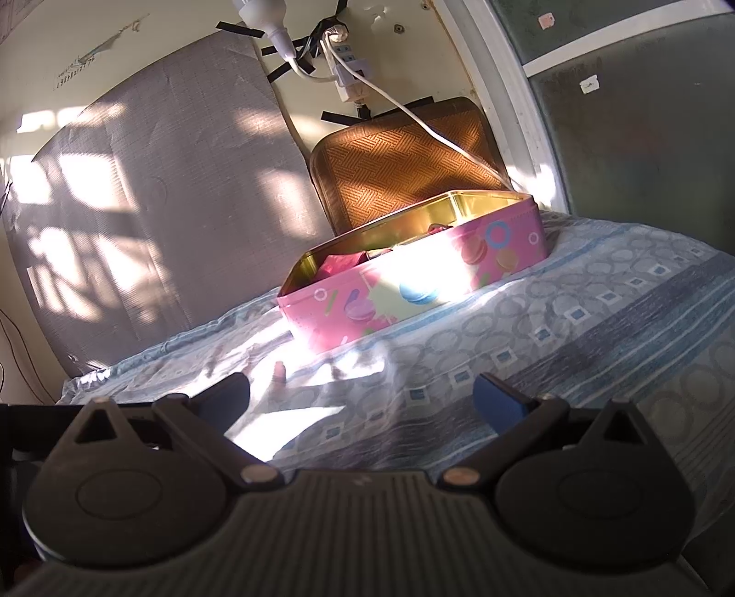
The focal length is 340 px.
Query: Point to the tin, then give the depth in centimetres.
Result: x=414, y=285, 34.1cm
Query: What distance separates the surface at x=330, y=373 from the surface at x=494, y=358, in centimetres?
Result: 14.5cm
